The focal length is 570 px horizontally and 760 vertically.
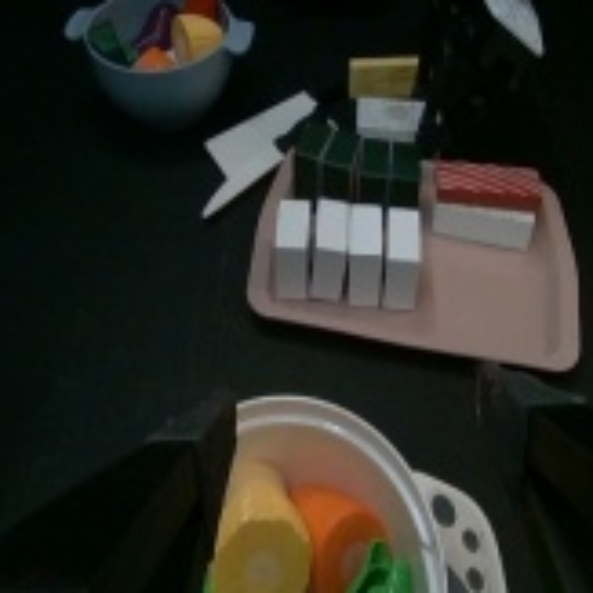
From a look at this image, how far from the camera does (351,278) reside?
1.328 ft

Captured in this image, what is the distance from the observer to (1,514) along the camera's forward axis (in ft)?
1.124

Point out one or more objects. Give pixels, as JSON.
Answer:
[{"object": "pink tray", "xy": [554, 329]}]

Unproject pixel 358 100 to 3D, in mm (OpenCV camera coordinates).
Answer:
(58, -138, 533)

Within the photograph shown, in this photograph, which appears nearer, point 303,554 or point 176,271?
point 303,554

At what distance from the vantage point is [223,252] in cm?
45.5

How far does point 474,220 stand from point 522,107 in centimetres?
17.4

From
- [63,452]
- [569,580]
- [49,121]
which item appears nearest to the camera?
[569,580]

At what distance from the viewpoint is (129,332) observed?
16.31 inches

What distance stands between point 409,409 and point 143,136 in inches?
12.64

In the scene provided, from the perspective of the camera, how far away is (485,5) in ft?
1.267

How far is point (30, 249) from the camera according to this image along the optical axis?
1.520 ft

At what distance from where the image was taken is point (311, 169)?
430 millimetres

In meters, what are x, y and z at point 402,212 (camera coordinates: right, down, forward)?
(0.077, -0.046, 0.411)

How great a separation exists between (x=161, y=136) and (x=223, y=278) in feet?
0.515

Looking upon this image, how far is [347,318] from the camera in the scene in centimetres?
40.6

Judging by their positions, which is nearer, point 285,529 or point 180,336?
point 285,529

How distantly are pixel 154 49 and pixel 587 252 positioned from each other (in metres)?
0.411
